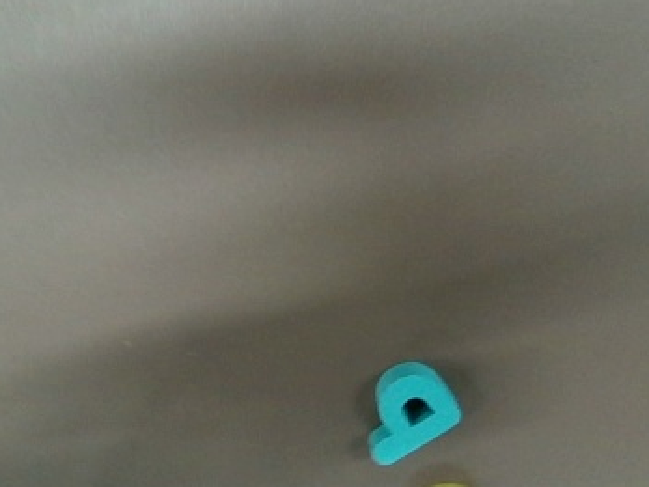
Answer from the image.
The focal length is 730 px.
From the surface at 263,116, how far is the surface at 82,6?
Options: 21.7 centimetres | 11.0 centimetres | 5.6 centimetres | 42.8 centimetres
-> 5.6 centimetres
Based on this photo, what's the distance between the surface at 304,84 and the surface at 155,331?
Options: 4.9 centimetres | 2.8 centimetres | 8.7 centimetres | 15.2 centimetres
-> 8.7 centimetres
Say how far the surface at 153,25 is from the surface at 409,153.
Options: 7.9 centimetres | 5.3 centimetres | 2.4 centimetres | 3.6 centimetres
-> 7.9 centimetres
What's the range from the camera to the surface at 409,153?
Options: 11.9 centimetres | 63.0 centimetres | 20.8 centimetres | 36.2 centimetres
-> 20.8 centimetres
